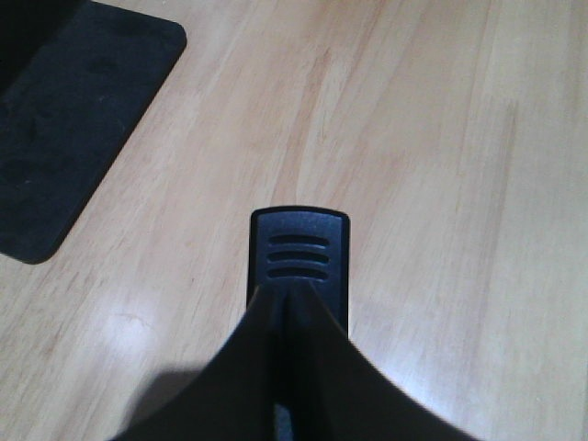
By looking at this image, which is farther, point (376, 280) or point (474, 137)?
point (474, 137)

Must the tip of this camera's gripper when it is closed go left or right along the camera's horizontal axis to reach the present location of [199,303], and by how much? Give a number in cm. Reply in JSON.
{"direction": "left", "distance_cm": 4.4}

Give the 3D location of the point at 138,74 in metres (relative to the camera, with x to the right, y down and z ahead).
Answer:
(-0.091, -0.081, 0.284)

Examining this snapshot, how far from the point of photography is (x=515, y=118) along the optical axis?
27.3 cm

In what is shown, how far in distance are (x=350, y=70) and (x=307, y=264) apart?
193 mm

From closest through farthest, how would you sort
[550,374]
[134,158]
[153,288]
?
[550,374]
[153,288]
[134,158]

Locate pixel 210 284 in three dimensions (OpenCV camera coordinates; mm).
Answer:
(-39, 42, 238)

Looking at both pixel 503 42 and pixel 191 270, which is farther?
pixel 503 42

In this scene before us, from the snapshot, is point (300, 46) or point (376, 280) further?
point (300, 46)

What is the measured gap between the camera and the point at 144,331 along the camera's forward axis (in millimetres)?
232

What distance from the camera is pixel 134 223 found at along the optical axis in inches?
10.23

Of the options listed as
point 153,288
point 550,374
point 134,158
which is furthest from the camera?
point 134,158

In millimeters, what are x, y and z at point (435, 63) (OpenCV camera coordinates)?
(99, -92, 299)

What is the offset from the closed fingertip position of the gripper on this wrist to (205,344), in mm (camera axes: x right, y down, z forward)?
(-40, 39, 105)

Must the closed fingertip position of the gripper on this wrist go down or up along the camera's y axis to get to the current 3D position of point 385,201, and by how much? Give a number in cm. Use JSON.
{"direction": "up", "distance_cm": 3.2}

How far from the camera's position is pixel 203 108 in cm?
29.2

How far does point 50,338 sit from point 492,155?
0.850 ft

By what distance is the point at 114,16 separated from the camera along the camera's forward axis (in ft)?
1.008

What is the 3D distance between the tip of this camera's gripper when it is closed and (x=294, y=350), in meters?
0.027

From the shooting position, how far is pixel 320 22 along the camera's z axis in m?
0.316

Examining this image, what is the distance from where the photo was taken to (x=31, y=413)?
22.2 cm

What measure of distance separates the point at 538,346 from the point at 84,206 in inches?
9.37

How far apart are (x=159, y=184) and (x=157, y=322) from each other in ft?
0.266

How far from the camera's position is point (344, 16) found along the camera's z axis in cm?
31.7

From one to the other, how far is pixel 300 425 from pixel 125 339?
6.77 inches

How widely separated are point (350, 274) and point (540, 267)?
0.308ft

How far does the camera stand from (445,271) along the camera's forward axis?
23.2 centimetres
